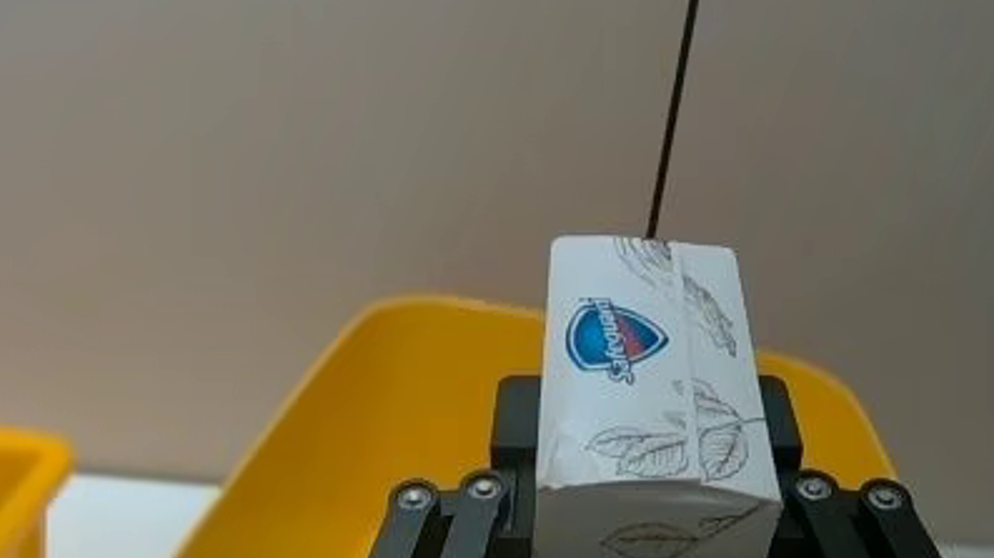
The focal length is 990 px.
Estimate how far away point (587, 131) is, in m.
0.425
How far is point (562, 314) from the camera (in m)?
0.160
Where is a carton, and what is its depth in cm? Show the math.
Pixel: (647, 396)
Edge pixels: (539, 429), (767, 429)
Span in pixels = 767 − 539 = 228 px
Real span ≈ 3.4 cm
Depth = focal length × real span / span in pixels = 990 × 3.4 / 228 = 14.8 cm
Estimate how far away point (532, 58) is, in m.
0.413
